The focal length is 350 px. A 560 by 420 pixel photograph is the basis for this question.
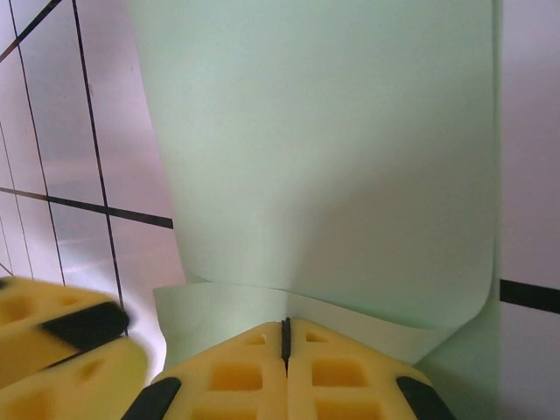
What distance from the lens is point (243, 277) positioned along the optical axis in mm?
107

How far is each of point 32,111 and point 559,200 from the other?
271 mm

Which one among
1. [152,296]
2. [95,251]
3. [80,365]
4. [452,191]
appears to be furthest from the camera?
[95,251]

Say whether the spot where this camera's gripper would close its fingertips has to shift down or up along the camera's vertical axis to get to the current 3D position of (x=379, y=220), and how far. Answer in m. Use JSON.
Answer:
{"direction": "up", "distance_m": 0.033}

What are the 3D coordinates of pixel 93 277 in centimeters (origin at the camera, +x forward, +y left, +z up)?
(20.1, 10.9, -3.8)

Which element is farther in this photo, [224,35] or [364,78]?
[224,35]

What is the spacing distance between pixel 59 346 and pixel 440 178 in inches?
4.53

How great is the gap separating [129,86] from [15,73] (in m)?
0.165

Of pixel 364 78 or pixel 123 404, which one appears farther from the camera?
pixel 123 404

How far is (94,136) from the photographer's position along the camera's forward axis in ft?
0.535

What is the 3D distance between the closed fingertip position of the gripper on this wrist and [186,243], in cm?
5.3

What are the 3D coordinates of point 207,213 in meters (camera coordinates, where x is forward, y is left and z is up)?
(0.113, 0.023, 0.000)

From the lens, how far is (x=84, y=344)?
109 millimetres

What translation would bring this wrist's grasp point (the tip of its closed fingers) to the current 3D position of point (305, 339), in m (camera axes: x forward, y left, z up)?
(-0.013, -0.004, 0.005)

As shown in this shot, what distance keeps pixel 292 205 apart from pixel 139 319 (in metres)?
0.119

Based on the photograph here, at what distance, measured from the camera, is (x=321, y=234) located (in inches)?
3.30

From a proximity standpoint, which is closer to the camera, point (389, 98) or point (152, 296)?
point (389, 98)

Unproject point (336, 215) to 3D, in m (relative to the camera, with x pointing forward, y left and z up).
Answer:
(0.080, -0.013, 0.000)

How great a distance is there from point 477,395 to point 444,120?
2.04 inches

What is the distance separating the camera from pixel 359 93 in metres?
0.070

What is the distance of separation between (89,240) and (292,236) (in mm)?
152

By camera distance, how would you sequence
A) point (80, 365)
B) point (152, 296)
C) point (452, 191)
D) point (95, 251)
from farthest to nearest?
point (95, 251) > point (152, 296) > point (80, 365) > point (452, 191)

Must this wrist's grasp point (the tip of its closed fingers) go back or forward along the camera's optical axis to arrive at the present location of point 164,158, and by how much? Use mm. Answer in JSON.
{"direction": "forward", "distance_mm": 31}

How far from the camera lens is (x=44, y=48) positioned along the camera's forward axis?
18.6cm

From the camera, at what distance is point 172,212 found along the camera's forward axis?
127 millimetres

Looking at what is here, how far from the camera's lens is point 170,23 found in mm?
106

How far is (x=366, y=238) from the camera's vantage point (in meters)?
0.076
